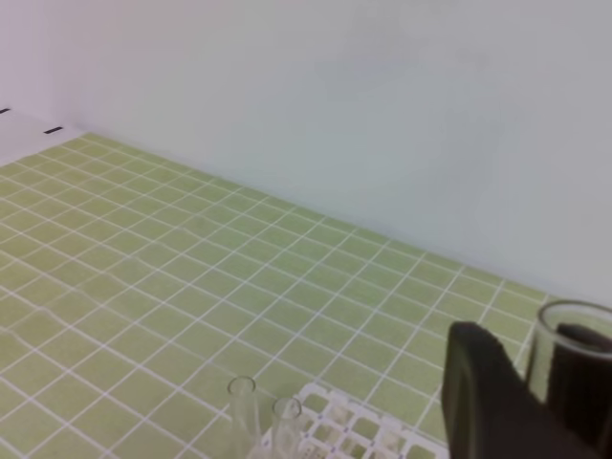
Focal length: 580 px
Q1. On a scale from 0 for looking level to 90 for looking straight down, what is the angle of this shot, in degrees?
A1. 31

